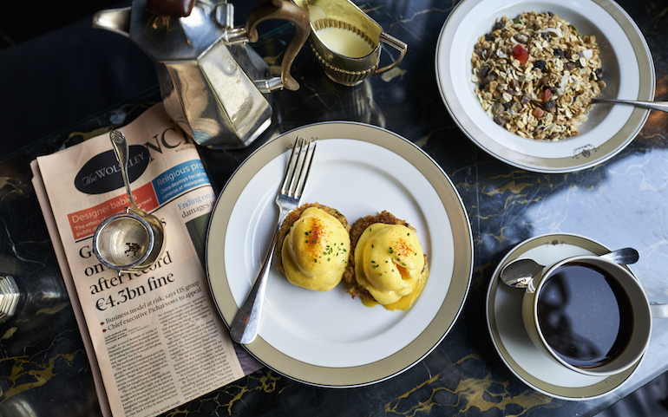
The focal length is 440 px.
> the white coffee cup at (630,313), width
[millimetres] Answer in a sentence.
The white coffee cup at (630,313) is roughly 114 mm across.
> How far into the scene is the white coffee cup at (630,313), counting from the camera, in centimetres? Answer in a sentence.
The z-distance from the camera to the white coffee cup at (630,313) is 38.9 cm.
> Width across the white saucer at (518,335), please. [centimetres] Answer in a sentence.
For the white saucer at (518,335), the width is 15.1 cm.
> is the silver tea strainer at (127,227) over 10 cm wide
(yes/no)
No.
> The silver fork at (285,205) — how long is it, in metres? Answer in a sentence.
The longest measurement of the silver fork at (285,205) is around 0.216 m.
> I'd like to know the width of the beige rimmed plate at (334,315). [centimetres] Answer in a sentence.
The physical width of the beige rimmed plate at (334,315) comes out to 26.1 cm.
